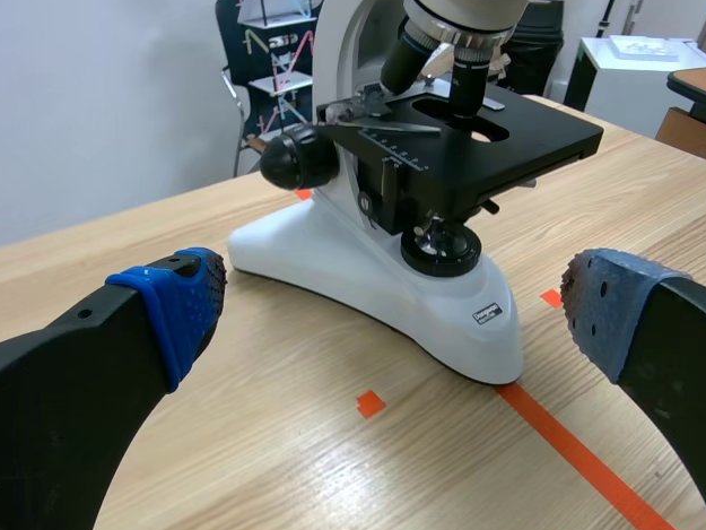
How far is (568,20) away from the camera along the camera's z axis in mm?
2456

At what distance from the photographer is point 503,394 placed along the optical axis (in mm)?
344

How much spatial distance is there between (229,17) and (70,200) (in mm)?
728

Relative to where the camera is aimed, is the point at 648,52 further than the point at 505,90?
Yes

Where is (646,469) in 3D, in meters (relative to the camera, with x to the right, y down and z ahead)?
(0.203, 0.141, 0.298)

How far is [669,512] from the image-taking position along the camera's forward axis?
277mm

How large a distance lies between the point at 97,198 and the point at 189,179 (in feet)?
0.982

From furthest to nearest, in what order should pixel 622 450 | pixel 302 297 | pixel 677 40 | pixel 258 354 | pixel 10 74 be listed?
pixel 677 40
pixel 10 74
pixel 302 297
pixel 258 354
pixel 622 450

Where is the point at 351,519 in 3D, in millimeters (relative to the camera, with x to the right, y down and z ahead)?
(-1, 162, 277)

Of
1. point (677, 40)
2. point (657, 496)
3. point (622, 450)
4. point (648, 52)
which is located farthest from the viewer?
point (677, 40)

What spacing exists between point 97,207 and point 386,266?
4.462ft

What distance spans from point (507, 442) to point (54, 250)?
49.5 centimetres

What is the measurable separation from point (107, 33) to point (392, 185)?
1.365 metres

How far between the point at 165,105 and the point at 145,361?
154.9 cm

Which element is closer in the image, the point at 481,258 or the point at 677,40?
the point at 481,258

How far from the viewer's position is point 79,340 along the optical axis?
7.1cm

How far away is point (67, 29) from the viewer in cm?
119.3

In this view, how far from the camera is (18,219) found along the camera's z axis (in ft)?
4.284

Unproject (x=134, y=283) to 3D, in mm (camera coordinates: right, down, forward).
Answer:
(-43, 4, 89)

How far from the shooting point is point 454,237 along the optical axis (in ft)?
1.149

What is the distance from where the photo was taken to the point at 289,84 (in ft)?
4.172

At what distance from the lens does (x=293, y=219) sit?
1.392 ft

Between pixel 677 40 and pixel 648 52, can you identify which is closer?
pixel 648 52
